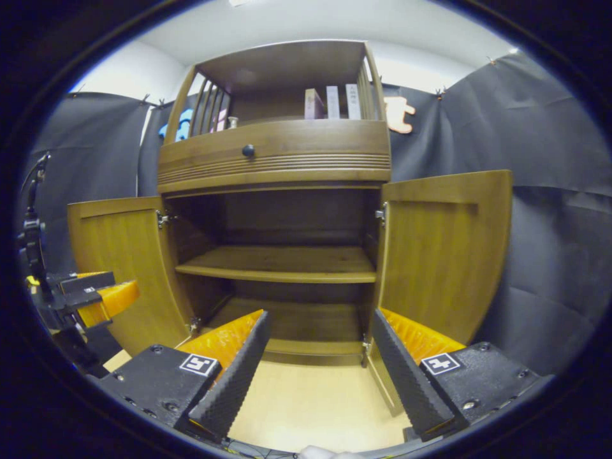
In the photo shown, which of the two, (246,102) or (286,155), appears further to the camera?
(246,102)

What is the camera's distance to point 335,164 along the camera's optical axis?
14.50 inches

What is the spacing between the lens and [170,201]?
45.4cm

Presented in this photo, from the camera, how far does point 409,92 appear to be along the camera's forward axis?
787mm

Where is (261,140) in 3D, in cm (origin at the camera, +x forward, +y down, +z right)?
(37.7, -20.7, -9.3)

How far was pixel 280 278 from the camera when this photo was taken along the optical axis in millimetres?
436

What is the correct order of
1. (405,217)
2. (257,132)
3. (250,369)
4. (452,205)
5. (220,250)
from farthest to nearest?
1. (220,250)
2. (257,132)
3. (405,217)
4. (452,205)
5. (250,369)

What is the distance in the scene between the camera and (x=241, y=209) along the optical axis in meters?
0.766

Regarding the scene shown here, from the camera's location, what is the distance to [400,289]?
295 mm

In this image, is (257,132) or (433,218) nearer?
(433,218)

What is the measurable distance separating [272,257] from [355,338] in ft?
1.284

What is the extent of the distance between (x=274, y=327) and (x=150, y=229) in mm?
522

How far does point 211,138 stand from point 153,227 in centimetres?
27.4

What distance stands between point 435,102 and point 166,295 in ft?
5.148

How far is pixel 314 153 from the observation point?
1.214 ft

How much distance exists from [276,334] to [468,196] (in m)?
0.665

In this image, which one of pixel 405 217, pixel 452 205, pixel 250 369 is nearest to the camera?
pixel 250 369

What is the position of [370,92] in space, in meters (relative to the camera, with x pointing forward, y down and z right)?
(0.437, -0.447, 0.175)

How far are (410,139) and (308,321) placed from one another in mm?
1042

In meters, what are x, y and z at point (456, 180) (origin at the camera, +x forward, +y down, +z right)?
(0.159, -0.057, 0.150)

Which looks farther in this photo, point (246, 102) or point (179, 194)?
point (246, 102)

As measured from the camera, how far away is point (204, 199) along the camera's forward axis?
634 millimetres

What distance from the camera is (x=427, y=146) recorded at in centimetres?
82.3
